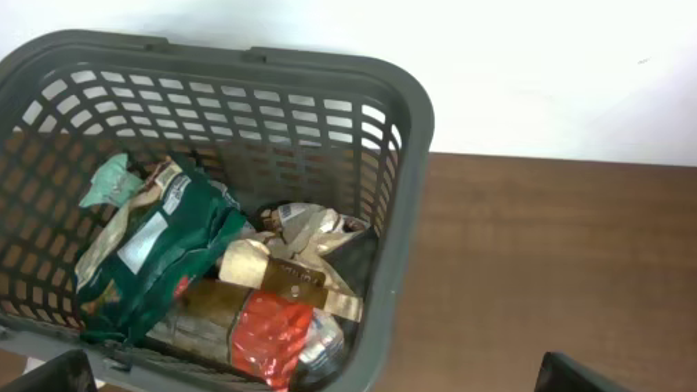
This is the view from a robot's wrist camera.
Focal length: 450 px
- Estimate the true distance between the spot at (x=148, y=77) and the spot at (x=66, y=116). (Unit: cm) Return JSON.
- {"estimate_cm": 11.9}
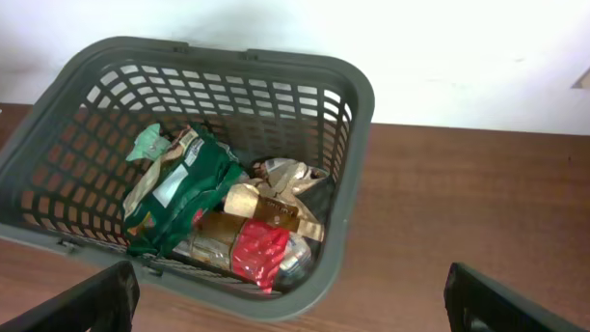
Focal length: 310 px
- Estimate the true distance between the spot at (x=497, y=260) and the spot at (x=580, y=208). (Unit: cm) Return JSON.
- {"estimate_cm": 17.9}
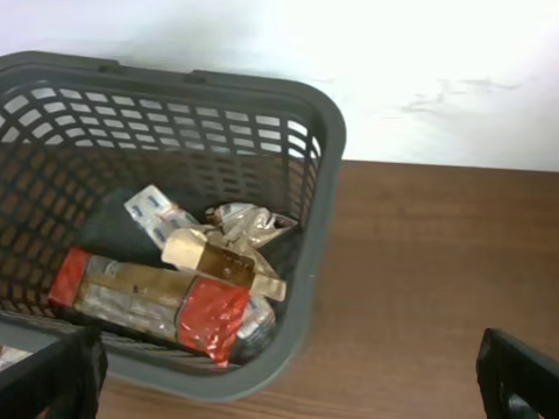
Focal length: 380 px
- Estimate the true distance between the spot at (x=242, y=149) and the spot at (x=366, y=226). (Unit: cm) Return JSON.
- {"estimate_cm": 25.3}
